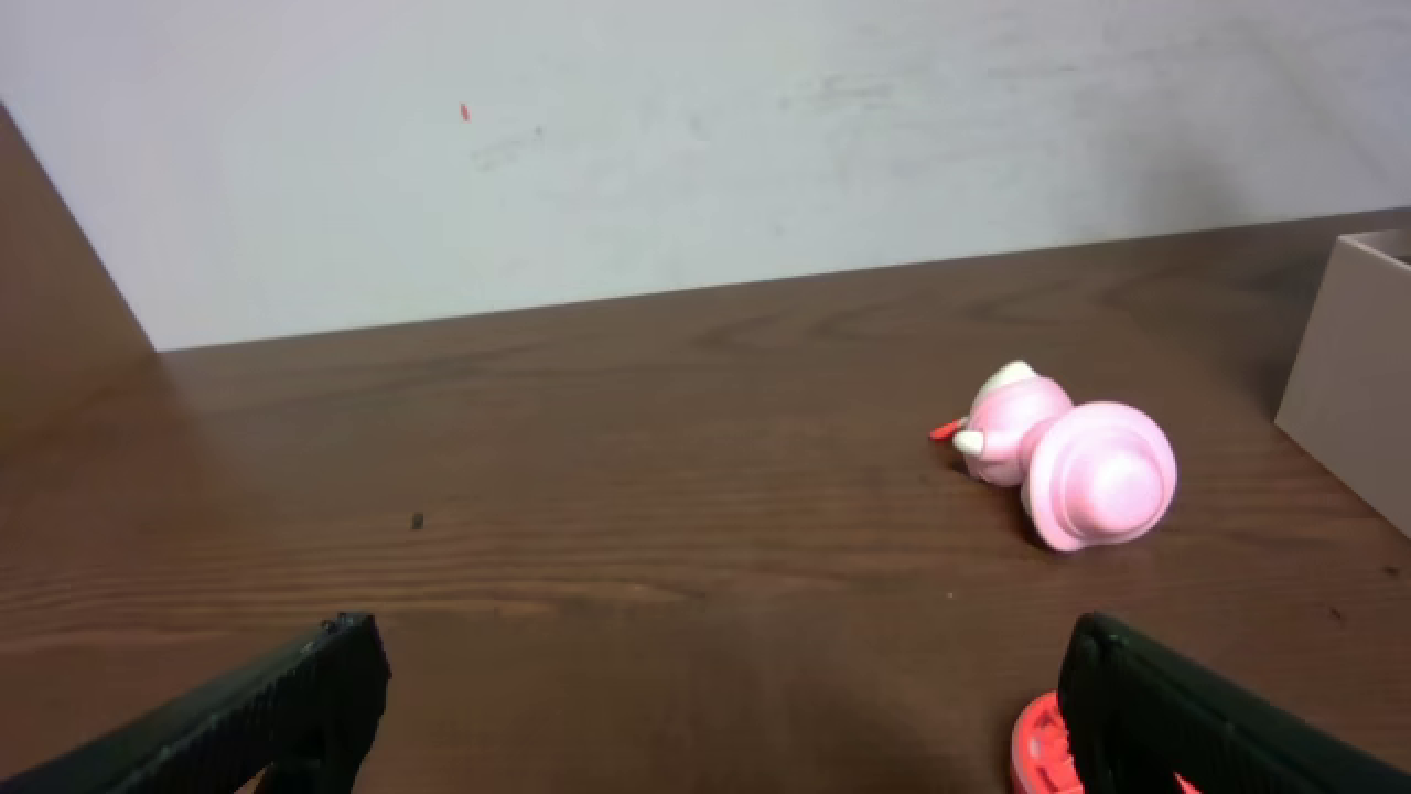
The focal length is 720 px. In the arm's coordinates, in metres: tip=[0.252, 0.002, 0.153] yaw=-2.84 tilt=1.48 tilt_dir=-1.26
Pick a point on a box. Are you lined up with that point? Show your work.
Box: at (1345, 411)
Where the gripper would land if it went straight down: below the picture
Offset right in the picture ≈ 0.276 m
Offset up in the picture ≈ 0.208 m
Picture right, in the arm's axes = (cos(yaw), sin(yaw)) = (cos(-2.84), sin(-2.84)) = (-0.955, -0.297)
Picture up, in the arm's axes = (-sin(yaw), cos(yaw)) = (0.297, -0.955)
Move = offset right * picture right + offset up * picture up = 0.276 * (-0.955, -0.297) + 0.208 * (0.297, -0.955) = (-0.202, -0.281) m
Target = tip + move = (0.252, 0.002) + (-0.202, -0.281) = (0.050, -0.279) m
Length of the move = sqrt((-0.202)^2 + (-0.281)^2) = 0.346 m
Lined up (within 0.02 m)? 0.346 >= 0.02, so no
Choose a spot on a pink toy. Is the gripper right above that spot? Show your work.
Pink toy: at (1090, 462)
Where the gripper would land if it went straight down: below the picture
Offset right in the picture ≈ 0.144 m
Offset up in the picture ≈ 0.173 m
Picture right, in the arm's axes = (cos(yaw), sin(yaw)) = (cos(-2.84), sin(-2.84)) = (-0.955, -0.297)
Picture up, in the arm's axes = (-sin(yaw), cos(yaw)) = (0.297, -0.955)
Move = offset right * picture right + offset up * picture up = 0.144 * (-0.955, -0.297) + 0.173 * (0.297, -0.955) = (-0.086, -0.208) m
Target = tip + move = (0.252, 0.002) + (-0.086, -0.208) = (0.166, -0.206) m
Length of the move = sqrt((-0.086)^2 + (-0.208)^2) = 0.225 m
Lined up (within 0.02 m)? 0.225 >= 0.02, so no
